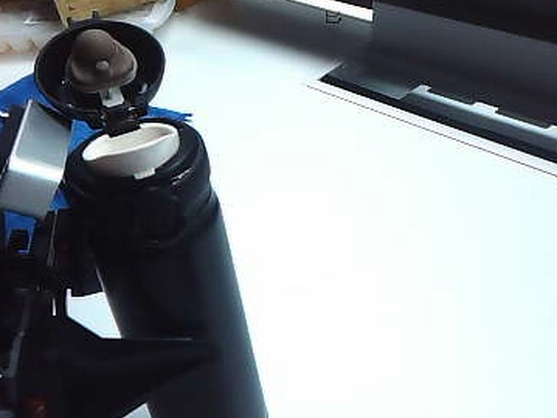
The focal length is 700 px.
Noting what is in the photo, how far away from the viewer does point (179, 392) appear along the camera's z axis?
36.4cm

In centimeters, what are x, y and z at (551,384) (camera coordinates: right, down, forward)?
(16.3, 10.5, 42.3)

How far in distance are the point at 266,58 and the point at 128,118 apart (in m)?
0.50

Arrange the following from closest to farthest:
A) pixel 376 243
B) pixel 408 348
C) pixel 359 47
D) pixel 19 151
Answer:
pixel 19 151, pixel 408 348, pixel 376 243, pixel 359 47

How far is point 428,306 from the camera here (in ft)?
1.58

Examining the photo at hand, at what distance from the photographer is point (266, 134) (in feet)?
2.23

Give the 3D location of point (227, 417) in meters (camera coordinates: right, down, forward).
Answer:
(-0.028, 0.112, 0.386)

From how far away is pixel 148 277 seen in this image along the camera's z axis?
1.039 ft

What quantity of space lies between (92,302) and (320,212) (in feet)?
0.63

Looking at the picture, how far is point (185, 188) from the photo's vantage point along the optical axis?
302 millimetres

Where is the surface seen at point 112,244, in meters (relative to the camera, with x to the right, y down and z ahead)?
(-0.072, 0.015, 0.309)

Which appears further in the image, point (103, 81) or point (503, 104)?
point (503, 104)

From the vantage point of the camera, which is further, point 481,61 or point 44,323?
point 481,61

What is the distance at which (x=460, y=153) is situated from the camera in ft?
2.01

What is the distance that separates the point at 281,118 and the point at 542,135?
0.803ft

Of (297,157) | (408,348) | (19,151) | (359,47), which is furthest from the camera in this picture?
(359,47)

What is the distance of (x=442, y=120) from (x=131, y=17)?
41.3 cm

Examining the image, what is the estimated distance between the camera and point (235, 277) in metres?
0.36

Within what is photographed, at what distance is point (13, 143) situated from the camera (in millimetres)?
297

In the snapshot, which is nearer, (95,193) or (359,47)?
(95,193)

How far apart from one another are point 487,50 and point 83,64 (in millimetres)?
471

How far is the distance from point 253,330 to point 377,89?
1.080ft

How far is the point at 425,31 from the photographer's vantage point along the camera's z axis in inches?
28.62
